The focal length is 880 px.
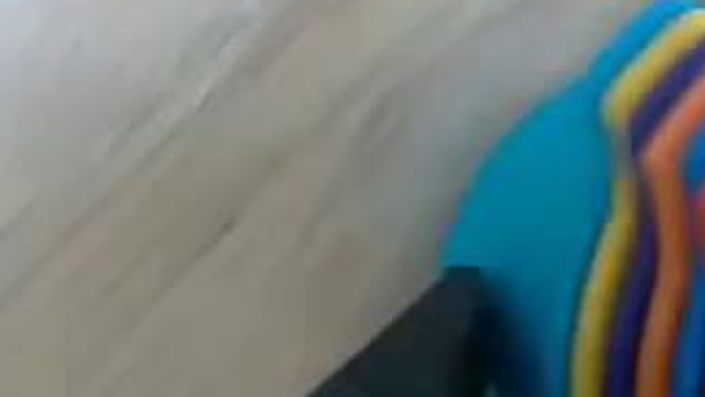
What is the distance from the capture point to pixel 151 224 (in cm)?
10.1

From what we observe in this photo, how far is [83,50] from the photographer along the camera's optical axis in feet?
0.31

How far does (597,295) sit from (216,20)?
49 millimetres

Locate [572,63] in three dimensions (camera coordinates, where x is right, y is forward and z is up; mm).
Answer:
(27, 103, 16)

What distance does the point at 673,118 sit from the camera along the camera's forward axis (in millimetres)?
80

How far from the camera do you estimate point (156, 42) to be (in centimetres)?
9.6

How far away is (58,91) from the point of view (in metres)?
0.10

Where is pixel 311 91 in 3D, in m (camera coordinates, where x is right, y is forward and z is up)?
(-0.004, 0.100, 0.012)

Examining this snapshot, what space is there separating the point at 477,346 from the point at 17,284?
0.161 ft

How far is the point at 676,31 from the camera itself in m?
0.09

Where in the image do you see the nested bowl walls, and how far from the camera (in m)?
(651, 284), 0.077 m

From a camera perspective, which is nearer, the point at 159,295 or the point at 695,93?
the point at 695,93

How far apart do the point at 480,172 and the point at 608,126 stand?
0.83 inches

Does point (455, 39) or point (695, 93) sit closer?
point (695, 93)

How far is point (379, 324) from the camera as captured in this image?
10.7 cm

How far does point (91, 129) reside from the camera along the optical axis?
0.10 meters

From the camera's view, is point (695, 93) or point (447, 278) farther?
point (447, 278)
